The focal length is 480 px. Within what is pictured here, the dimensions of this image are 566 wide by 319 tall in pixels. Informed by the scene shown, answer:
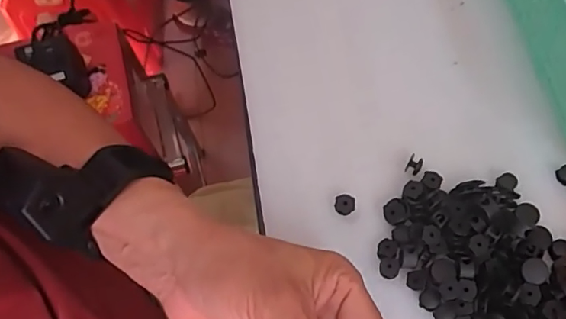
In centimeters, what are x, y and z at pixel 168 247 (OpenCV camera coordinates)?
(-5.8, 4.7, 25.9)

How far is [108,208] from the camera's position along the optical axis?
281mm

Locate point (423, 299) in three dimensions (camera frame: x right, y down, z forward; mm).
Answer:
(90, 90, 293)

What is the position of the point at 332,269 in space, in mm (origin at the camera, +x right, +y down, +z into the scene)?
(27, 59, 251)

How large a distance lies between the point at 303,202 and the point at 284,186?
0.062ft

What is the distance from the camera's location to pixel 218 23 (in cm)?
133.2

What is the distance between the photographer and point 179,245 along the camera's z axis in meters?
0.255

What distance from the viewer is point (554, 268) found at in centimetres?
29.0

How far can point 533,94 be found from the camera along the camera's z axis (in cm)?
35.2

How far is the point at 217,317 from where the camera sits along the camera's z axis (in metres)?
0.239

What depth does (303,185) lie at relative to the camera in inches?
13.56

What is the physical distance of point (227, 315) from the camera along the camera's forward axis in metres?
0.232

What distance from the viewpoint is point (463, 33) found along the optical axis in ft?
1.298
